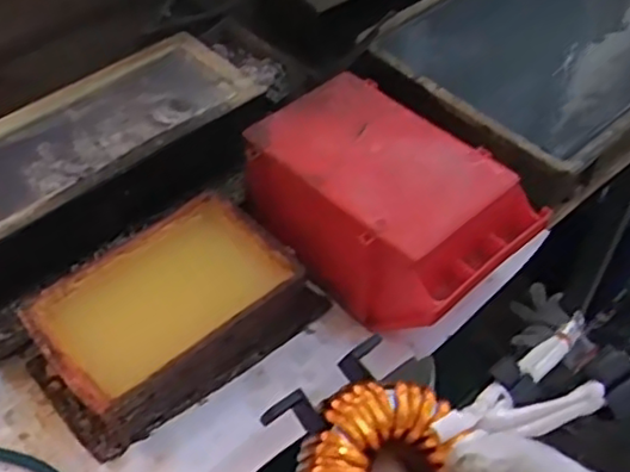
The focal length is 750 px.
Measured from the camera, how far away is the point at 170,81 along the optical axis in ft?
2.54

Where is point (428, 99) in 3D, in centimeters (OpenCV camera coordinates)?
(12.2, -14.6, 80.3)

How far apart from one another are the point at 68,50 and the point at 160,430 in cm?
51.9

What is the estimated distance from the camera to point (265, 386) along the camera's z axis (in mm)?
628

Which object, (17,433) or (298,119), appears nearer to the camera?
(17,433)

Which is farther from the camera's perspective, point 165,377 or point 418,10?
point 418,10

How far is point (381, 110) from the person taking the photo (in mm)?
658

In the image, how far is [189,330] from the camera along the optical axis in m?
0.59

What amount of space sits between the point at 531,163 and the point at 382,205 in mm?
219

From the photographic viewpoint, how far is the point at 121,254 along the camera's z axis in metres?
0.64

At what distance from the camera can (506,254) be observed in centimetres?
60.5

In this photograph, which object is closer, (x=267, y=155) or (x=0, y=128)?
(x=267, y=155)

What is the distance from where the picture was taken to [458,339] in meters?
1.55

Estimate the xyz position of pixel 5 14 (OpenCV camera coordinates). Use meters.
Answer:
(-0.413, -0.295, 0.999)

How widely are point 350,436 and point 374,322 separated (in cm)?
33.7

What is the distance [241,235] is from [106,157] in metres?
0.15

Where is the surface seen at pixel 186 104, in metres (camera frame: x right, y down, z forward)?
(-0.126, -0.130, 0.737)

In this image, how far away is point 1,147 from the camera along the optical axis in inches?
27.61

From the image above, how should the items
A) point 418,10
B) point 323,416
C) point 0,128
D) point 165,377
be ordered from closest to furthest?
point 323,416, point 165,377, point 0,128, point 418,10

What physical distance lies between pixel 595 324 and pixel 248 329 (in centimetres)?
142.5

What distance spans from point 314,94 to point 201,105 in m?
0.12

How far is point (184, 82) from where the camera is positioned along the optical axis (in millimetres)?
774

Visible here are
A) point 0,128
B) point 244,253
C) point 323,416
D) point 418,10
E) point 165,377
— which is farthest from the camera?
point 418,10
